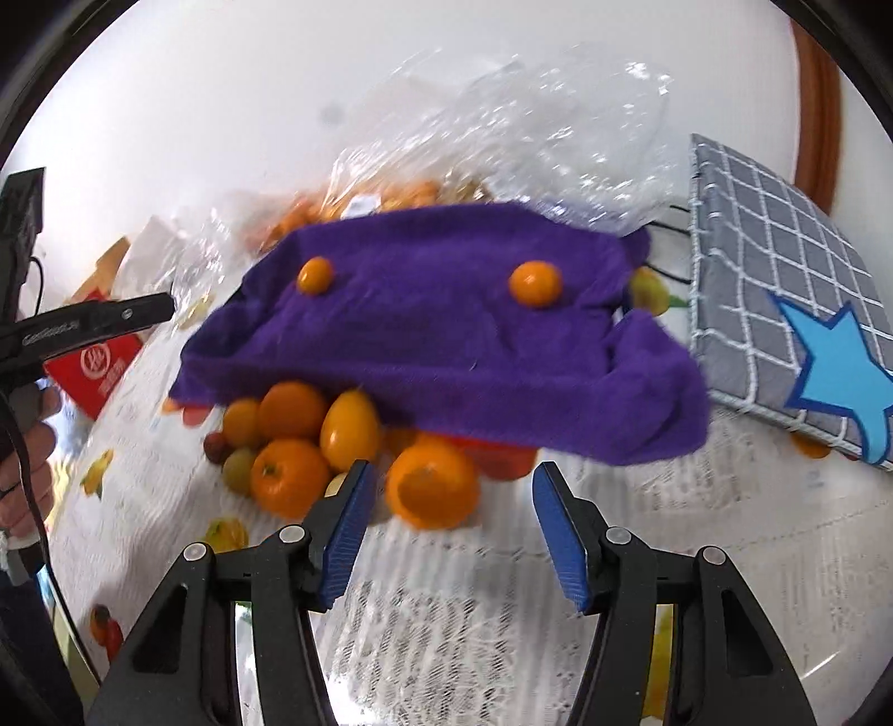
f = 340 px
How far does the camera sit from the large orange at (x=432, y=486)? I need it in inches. 5.4 in.
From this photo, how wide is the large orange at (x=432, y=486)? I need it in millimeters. roughly 40 mm
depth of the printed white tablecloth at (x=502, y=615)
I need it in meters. About 0.117 m from the camera.
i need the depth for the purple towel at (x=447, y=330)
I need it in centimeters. I'd say 22.5 cm.
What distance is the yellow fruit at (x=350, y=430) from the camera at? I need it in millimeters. Roughly 159 mm from the viewpoint.
